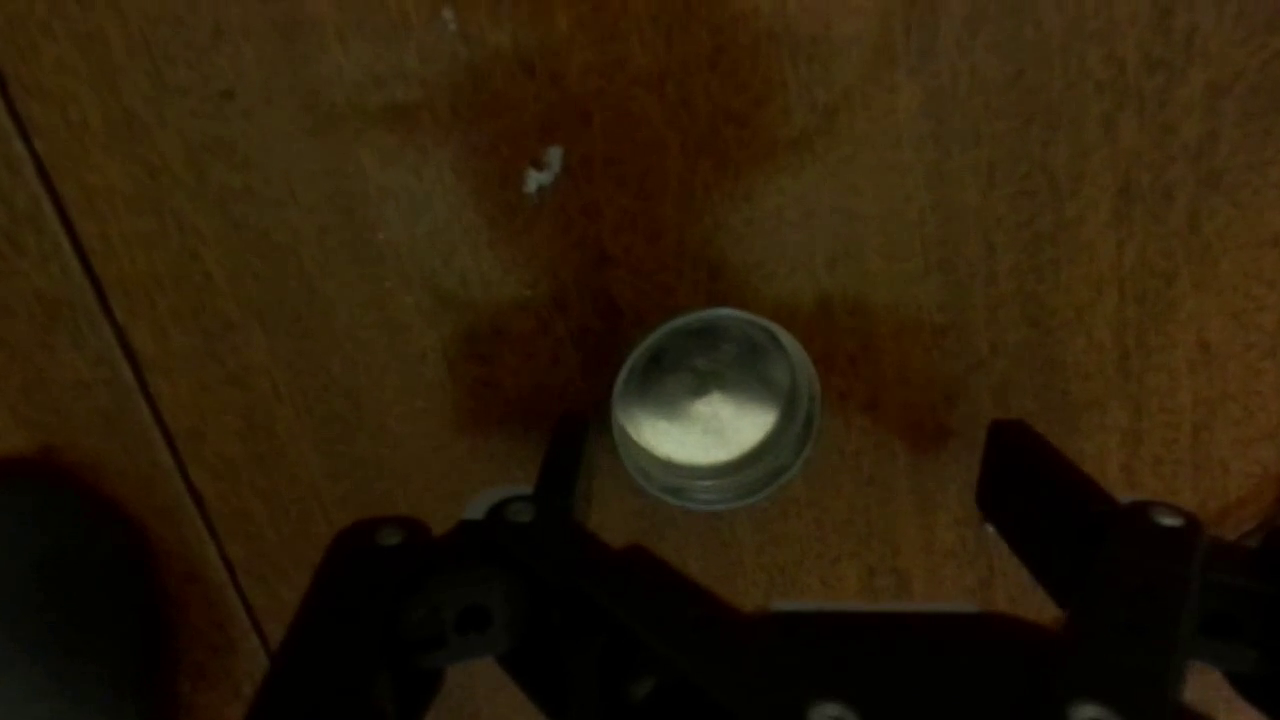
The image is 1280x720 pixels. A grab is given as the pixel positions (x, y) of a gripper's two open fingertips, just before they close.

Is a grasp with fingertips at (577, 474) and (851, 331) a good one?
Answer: Yes

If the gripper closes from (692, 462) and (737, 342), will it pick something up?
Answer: No

